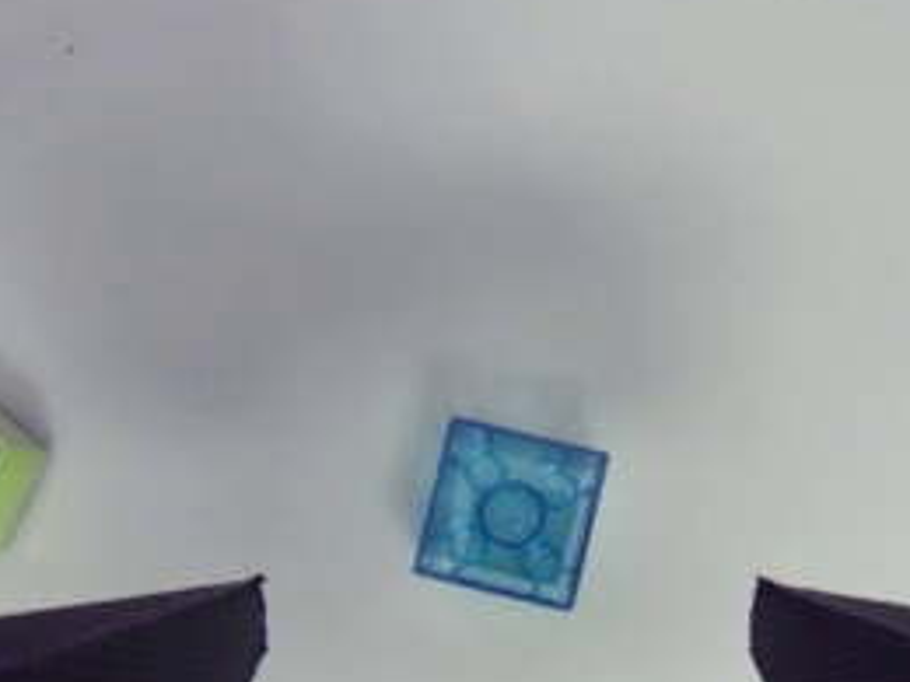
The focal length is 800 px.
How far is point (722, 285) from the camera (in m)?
0.18
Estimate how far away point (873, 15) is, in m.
0.20
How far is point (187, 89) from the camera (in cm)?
19.3
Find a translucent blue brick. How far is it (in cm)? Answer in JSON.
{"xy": [523, 484], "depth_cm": 15.4}
